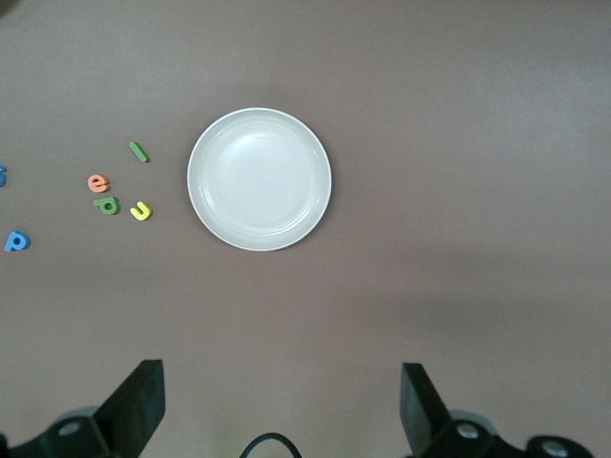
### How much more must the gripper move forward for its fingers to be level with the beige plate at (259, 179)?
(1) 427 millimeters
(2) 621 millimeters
(1) 427 millimeters

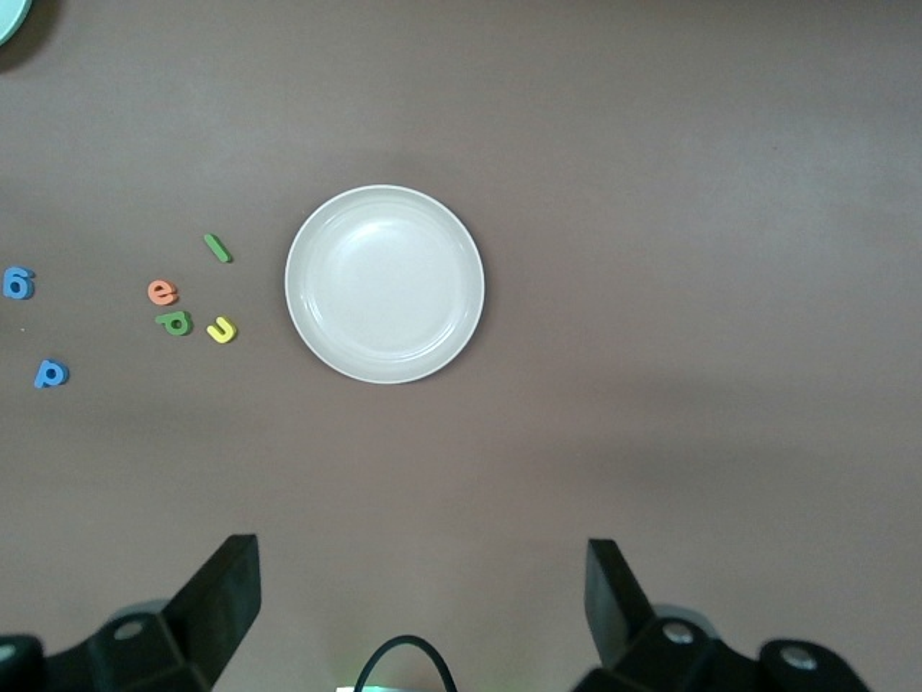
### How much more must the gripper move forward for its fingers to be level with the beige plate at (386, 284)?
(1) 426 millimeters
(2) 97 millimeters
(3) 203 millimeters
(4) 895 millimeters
(1) 426 millimeters

